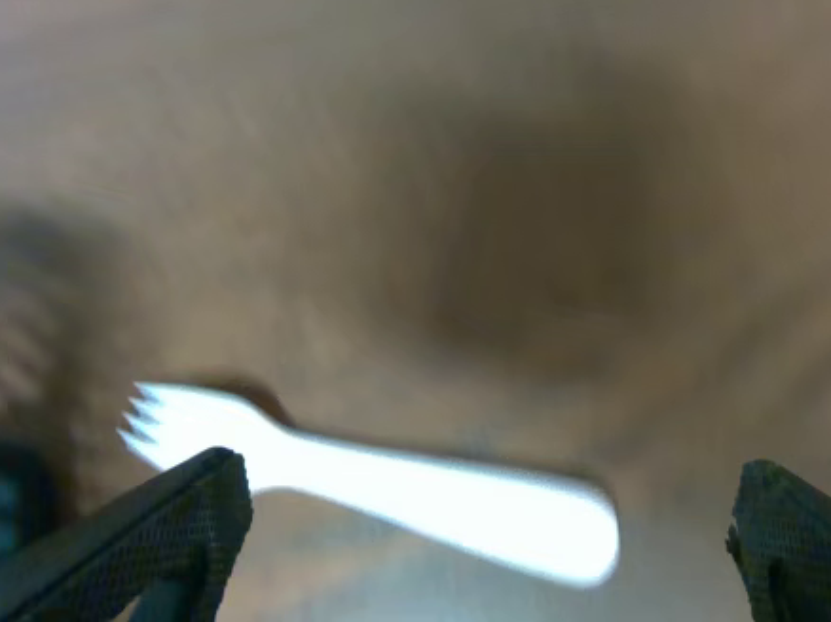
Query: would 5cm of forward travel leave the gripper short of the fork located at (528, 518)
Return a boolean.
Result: True
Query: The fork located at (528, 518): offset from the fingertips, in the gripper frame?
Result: The fingertips will meet the fork located at (528, 518) after a gripper-frame move of 1.2cm to the right, 7.1cm down and 6.5cm forward.
